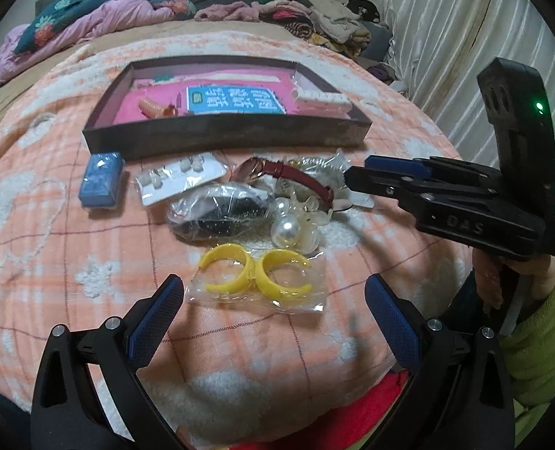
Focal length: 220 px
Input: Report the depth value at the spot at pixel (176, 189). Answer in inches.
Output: Roughly 5.6 in.
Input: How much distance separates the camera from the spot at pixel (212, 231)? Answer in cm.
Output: Roughly 14.4 cm.
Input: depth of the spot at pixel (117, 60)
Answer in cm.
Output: I'd say 30.9 cm.
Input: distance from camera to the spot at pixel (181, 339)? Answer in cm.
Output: 11.2 cm from the camera.
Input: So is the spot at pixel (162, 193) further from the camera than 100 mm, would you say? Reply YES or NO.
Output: YES
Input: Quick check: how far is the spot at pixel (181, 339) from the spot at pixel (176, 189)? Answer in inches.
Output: It comes to 3.9 in.
